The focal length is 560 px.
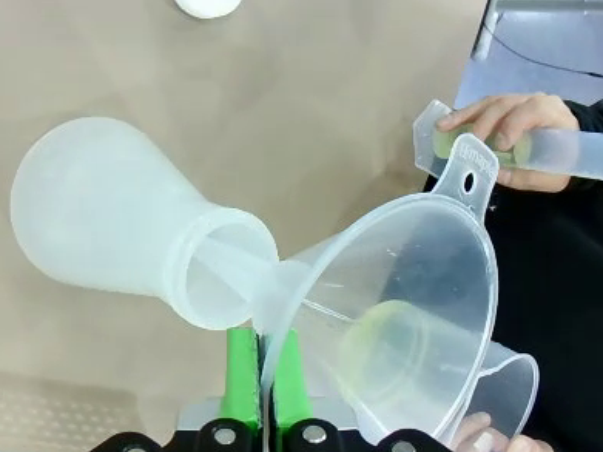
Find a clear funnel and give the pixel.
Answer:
(412, 289)

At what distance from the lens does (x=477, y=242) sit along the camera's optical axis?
17.3 cm

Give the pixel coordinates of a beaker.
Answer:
[505, 389]

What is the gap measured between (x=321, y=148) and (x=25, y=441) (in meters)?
0.318

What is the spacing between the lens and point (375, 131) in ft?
1.592

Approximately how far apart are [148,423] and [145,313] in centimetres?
9.2

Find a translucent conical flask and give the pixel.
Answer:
(113, 233)

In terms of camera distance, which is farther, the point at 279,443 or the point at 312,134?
the point at 312,134

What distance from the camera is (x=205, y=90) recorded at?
37.1cm

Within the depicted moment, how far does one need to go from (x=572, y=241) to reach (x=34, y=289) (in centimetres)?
47.7

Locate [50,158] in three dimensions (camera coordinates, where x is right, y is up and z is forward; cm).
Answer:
(-14.6, 4.0, 30.0)

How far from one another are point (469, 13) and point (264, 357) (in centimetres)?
52.0

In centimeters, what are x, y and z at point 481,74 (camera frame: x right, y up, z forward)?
(71.3, 58.4, 205.3)

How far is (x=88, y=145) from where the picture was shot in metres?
0.297

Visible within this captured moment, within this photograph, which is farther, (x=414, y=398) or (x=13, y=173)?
(x=13, y=173)

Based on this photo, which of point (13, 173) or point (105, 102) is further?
point (105, 102)

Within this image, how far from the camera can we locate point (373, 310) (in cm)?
19.6

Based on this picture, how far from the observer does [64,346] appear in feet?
1.117

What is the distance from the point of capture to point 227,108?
1.262 ft

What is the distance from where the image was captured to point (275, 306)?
0.149 metres
